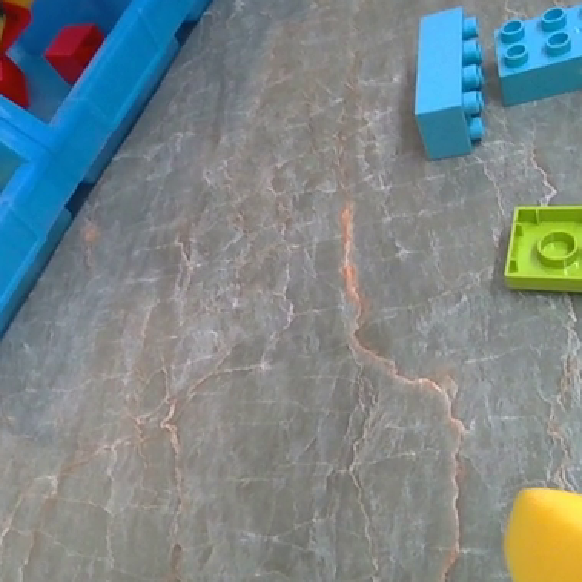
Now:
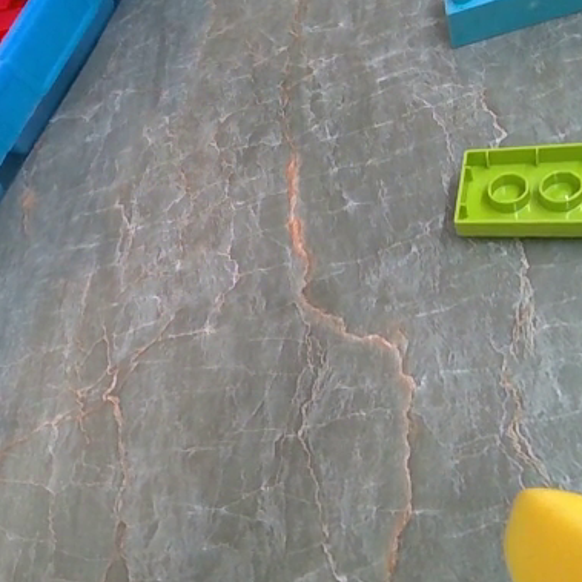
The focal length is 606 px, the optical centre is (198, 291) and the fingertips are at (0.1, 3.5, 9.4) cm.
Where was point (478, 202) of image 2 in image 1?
[528, 257]
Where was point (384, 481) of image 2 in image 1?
[433, 519]
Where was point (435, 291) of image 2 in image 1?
[484, 339]
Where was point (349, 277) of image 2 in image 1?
[400, 322]
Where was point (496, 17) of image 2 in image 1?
[548, 81]
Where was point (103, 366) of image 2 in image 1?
[161, 395]
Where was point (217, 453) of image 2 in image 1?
[270, 484]
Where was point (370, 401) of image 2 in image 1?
[420, 442]
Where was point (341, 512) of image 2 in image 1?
[390, 546]
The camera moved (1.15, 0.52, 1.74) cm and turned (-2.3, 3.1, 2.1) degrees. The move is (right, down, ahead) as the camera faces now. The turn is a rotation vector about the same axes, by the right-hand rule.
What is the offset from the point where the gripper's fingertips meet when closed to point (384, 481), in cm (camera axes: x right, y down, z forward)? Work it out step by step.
Same point in image 1: (433, 519)
Lens distortion: small, but the parallax is too slight for a reliable depth
Estimated depth ≈ 19.7 cm
Right of the camera = (x - centre x) × depth / focal length = (384 - 198) × 19.7 / 606 = 6.0 cm
Down from the camera = (y - centre y) × depth / focal length = (481 - 291) × 19.7 / 606 = 6.2 cm
Offset = (right, down, depth) - fingertips = (6.0, 6.2, 19.7) - (0.1, 3.5, 9.4) = (5.9, 2.7, 10.3) cm
Would the fingertips close on that exact spot? no
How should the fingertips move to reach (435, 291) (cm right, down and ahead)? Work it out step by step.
Same point in image 1: (484, 339)
Lens distortion: small
Corrected for the turn = (484, 339) rotated by (2.3, -3.1, -2.1) degrees = (445, 304)
Shift in y = 304 - 291 = 13 px
Pixels from centre = 304 - 291 = 13 px
Depth = (focal length × move down - pixels from centre × move ahead) / shift = (606 × 0.52 - 13 × 1.74) / 13 = (315.12 - 22.62) / 13 = 292.5 / 13 = 22.5 cm
Right of the camera = (x - centre x) × depth / focal length = (435 - 198) × 22.5 / 606 = 8.8 cm
Down from the camera = (y - centre y) × depth / focal length = (291 - 291) × 22.5 / 606 = 0.0 cm
Offset = (right, down, depth) - fingertips = (8.8, 0.0, 22.5) - (0.1, 3.5, 9.4) = (8.7, -3.5, 13.1) cm
Would the fingertips close on that exact spot? no
